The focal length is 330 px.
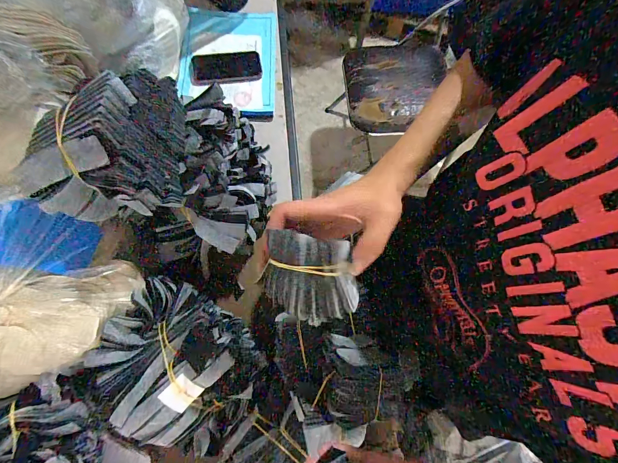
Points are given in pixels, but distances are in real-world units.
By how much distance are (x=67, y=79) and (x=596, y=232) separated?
596 millimetres

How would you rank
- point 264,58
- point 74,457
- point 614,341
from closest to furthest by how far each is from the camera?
point 614,341, point 74,457, point 264,58

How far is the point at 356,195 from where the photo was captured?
321 millimetres

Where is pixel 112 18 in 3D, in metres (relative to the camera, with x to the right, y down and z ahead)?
(-0.346, -0.376, 0.576)

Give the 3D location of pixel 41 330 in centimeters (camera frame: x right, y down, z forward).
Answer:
(-33.5, 12.5, 40.9)

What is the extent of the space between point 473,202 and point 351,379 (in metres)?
0.216

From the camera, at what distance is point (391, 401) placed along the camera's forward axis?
31.2 centimetres

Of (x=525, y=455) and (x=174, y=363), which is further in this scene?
(x=174, y=363)

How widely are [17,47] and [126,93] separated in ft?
0.533

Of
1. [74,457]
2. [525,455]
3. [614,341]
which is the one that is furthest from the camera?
[74,457]

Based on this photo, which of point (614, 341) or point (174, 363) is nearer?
point (614, 341)

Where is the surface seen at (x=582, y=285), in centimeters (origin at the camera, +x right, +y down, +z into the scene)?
(16.3, 3.2, 19.5)

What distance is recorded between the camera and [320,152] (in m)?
1.511

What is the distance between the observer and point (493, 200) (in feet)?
0.834

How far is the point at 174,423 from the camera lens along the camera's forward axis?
1.439ft

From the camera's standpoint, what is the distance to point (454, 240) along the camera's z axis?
0.287m

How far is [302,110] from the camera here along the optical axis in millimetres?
1658

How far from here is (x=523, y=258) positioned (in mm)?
230

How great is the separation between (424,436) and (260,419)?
23.4cm

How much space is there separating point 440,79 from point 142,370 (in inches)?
54.25

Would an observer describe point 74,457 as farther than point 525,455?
Yes

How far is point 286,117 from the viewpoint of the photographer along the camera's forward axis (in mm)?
708

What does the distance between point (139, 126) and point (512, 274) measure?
16.65 inches
